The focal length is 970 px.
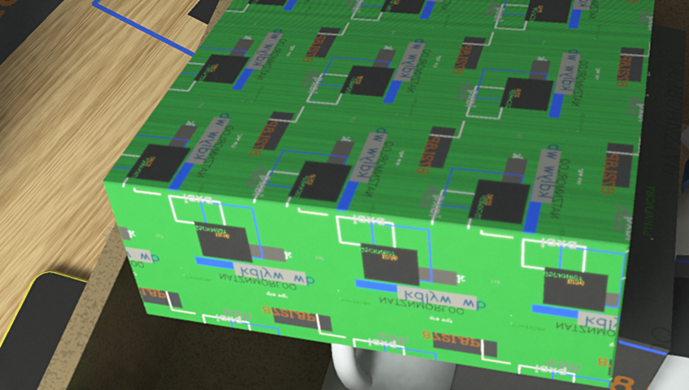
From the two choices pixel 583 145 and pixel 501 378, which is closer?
pixel 583 145

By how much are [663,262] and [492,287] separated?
0.354 ft

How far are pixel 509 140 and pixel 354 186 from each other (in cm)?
5.4

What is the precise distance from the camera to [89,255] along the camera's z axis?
521 mm

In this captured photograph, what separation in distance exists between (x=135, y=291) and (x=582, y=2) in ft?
0.713

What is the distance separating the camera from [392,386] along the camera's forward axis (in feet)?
1.362

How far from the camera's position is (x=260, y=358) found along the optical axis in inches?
19.31

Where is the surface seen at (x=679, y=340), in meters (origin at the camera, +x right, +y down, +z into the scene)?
(0.145, 0.063, 0.418)

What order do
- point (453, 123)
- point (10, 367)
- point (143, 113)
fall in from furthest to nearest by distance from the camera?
1. point (143, 113)
2. point (10, 367)
3. point (453, 123)

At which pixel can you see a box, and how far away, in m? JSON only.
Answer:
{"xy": [399, 178], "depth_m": 0.304}

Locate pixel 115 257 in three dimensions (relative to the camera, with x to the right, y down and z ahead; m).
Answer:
(-0.092, 0.025, 0.388)

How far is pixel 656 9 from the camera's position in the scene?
49.6 cm

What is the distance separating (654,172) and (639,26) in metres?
0.075

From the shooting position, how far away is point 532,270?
0.288 metres

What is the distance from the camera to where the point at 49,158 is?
551 millimetres

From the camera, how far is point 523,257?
0.286 m

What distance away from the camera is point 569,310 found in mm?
295

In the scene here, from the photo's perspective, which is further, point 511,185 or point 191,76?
point 191,76
